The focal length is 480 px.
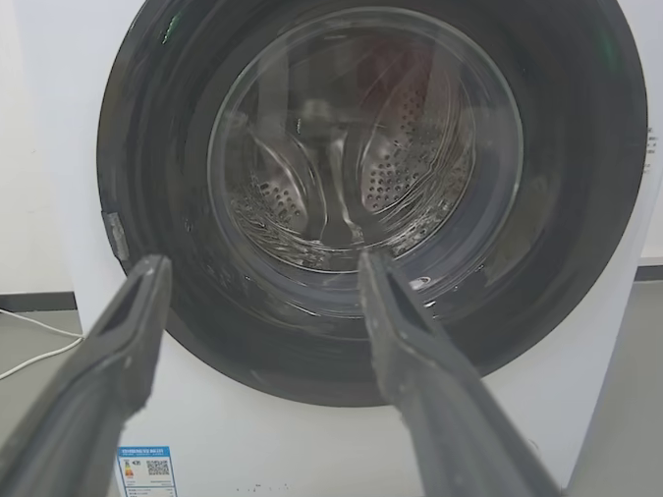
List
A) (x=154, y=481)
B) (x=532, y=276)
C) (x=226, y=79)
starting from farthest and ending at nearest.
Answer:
(x=154, y=481) > (x=532, y=276) > (x=226, y=79)

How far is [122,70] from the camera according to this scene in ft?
1.25

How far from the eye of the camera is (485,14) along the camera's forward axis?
40.7 centimetres

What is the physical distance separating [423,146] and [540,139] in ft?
0.37

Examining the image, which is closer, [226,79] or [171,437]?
[226,79]

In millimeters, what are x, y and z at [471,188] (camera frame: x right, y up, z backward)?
(148, 65, -537)

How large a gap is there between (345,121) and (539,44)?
18.3cm

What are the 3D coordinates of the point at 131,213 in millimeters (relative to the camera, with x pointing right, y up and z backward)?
(-184, 32, -423)

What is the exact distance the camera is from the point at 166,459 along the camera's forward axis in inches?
23.37

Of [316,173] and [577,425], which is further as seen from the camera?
[577,425]

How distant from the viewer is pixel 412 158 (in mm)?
529

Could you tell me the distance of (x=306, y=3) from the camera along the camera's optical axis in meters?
0.39

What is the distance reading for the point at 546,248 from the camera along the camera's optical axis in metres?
0.50

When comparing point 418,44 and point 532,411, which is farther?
point 532,411

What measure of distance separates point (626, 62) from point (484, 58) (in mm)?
110

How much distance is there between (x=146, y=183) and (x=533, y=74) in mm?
354

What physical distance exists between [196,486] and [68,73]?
1.715 ft

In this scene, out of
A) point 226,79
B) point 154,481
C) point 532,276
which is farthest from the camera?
point 154,481

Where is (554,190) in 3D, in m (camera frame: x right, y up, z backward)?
(0.207, 0.055, -0.476)

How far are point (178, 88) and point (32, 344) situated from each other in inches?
34.73

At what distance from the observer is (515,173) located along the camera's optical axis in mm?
501

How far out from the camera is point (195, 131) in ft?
1.42

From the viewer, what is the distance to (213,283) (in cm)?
47.9
